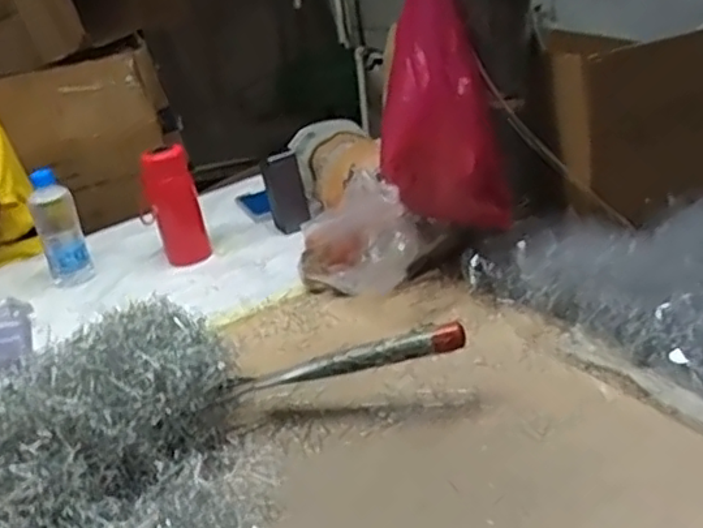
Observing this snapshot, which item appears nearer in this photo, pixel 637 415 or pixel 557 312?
pixel 637 415

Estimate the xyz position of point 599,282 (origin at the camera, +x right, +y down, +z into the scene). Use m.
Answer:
(0.262, 0.019, 0.805)

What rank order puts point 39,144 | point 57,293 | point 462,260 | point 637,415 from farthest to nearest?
point 39,144 > point 57,293 > point 462,260 > point 637,415

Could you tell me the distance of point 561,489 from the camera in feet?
2.066

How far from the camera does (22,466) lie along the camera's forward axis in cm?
60.8

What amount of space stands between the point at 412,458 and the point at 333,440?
0.271ft

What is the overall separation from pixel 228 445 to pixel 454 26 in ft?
1.629

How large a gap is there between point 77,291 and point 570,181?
0.727 metres

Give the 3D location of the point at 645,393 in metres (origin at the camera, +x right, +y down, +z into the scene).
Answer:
(0.272, 0.120, 0.708)

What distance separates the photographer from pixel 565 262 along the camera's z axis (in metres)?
0.834

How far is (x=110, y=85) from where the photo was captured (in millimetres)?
1862

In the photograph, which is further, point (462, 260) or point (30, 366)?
point (462, 260)

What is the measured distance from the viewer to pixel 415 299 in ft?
3.056

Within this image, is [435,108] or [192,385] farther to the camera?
[435,108]

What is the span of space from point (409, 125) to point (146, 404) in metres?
0.427

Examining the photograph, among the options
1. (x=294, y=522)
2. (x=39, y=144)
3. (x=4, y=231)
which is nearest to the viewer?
(x=294, y=522)

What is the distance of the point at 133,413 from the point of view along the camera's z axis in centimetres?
64.8

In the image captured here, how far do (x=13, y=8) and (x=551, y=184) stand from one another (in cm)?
161.6

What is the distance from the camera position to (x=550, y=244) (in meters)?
0.854

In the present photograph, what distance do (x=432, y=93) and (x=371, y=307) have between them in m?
0.264

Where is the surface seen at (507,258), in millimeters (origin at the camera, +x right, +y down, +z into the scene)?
(182, -6, 890)

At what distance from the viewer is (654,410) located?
682 millimetres

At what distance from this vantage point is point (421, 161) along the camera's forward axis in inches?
34.13
